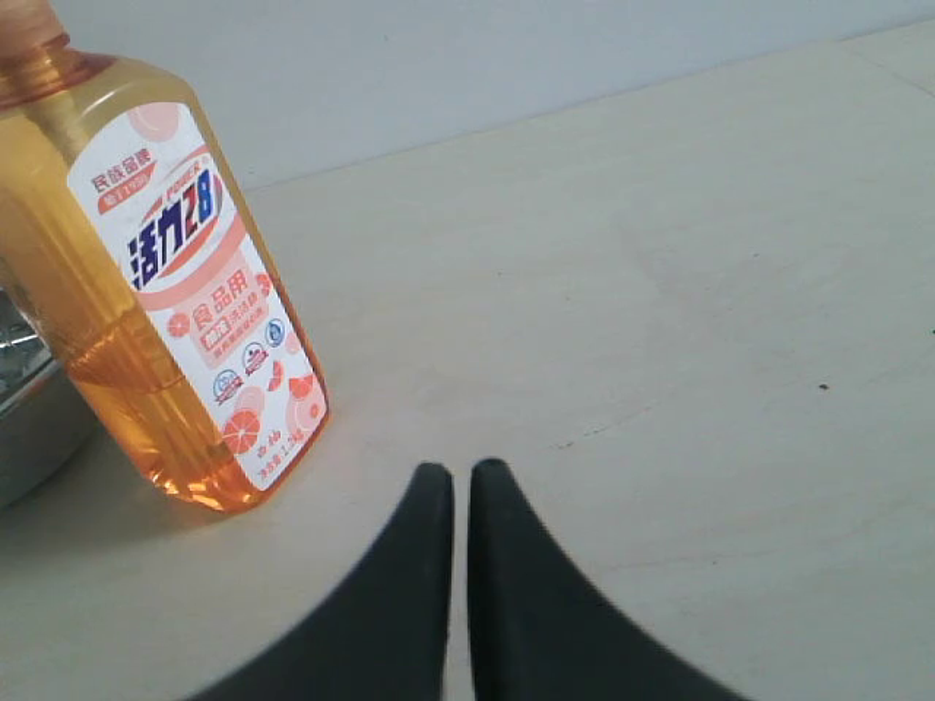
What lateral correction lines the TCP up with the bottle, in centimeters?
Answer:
12.5 cm to the left.
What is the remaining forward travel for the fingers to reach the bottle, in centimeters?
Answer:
17.1 cm.
